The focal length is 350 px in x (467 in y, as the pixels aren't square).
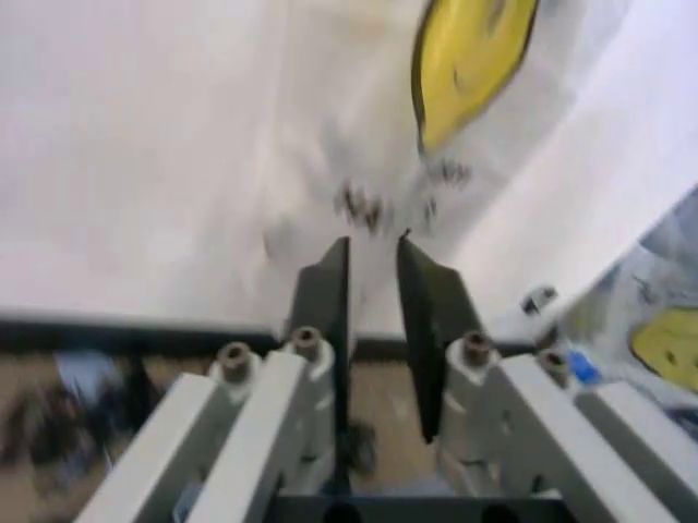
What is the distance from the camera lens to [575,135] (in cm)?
38.4

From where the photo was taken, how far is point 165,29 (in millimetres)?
245

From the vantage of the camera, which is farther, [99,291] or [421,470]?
[421,470]

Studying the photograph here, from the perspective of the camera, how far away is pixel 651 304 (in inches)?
22.34

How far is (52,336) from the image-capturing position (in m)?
0.357

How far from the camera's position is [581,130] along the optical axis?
0.383 metres

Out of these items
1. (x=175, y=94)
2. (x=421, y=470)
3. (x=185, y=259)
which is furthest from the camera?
(x=421, y=470)

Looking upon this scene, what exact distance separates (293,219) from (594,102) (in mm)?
334

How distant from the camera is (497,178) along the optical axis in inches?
13.68

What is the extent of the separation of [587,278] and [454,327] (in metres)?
0.615

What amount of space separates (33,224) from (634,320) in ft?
2.565

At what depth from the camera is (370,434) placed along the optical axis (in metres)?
0.506

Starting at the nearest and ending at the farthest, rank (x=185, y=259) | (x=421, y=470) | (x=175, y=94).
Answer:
(x=175, y=94) < (x=185, y=259) < (x=421, y=470)

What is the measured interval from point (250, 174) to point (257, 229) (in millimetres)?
49

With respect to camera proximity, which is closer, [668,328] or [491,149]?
[491,149]

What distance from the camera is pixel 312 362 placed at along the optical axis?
8.8 centimetres

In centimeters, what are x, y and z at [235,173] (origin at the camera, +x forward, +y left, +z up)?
(30.8, 9.8, 5.8)

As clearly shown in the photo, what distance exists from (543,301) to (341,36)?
518mm

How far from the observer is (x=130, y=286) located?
34.7 centimetres

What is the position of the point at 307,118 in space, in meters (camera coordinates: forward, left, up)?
(0.237, 0.027, 0.072)

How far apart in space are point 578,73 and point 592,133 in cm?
11.0

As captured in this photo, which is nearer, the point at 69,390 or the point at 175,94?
the point at 175,94

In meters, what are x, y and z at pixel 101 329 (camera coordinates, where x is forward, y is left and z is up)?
(0.371, 0.259, -0.053)
